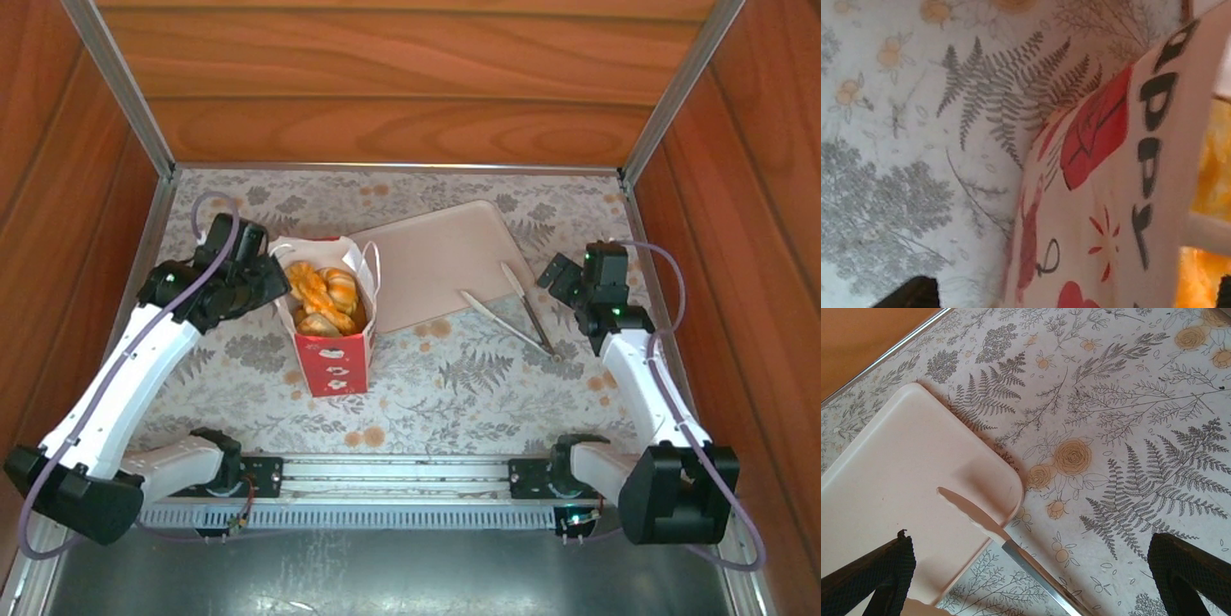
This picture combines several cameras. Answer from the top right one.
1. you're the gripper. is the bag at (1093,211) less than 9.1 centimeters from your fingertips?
Yes.
